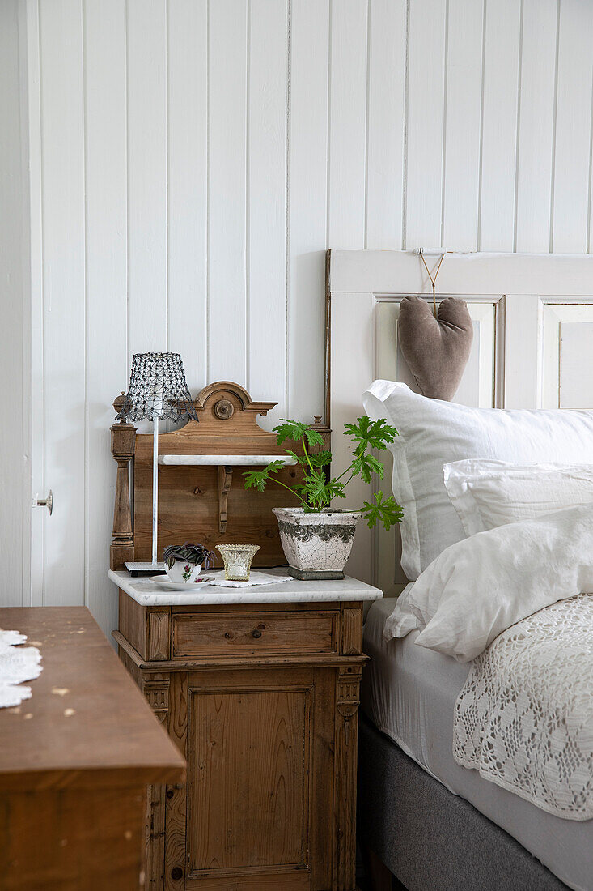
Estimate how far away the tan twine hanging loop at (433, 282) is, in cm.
238.1
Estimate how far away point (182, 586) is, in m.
1.858
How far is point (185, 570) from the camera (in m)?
1.857
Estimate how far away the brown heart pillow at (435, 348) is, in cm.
231.6
